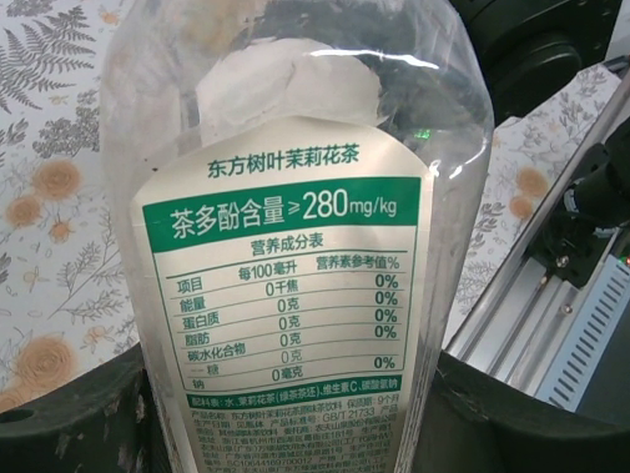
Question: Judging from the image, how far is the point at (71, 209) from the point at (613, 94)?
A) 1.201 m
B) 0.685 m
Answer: B) 0.685 m

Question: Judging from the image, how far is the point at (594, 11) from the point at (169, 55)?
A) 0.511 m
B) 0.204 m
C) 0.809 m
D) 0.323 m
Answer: B) 0.204 m

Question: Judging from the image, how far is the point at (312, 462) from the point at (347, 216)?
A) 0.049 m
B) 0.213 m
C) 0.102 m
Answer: A) 0.049 m

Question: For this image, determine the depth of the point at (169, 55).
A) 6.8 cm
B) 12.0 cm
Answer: A) 6.8 cm

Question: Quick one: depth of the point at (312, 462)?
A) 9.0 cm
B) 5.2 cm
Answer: A) 9.0 cm

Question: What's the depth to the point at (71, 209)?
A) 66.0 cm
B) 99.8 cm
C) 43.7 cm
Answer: C) 43.7 cm

